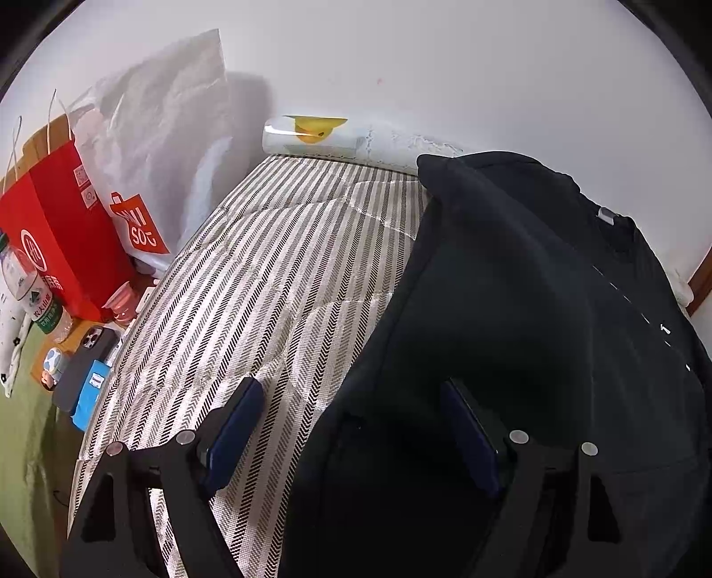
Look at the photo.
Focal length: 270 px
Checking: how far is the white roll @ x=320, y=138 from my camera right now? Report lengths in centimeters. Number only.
23.9
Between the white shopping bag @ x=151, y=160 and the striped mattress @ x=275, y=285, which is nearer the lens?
striped mattress
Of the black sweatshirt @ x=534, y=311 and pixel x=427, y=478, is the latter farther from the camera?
No.
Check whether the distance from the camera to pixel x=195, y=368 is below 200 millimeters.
Yes.
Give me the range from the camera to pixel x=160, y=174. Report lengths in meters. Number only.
0.212
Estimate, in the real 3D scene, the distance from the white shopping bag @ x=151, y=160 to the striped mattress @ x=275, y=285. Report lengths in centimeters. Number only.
21.9
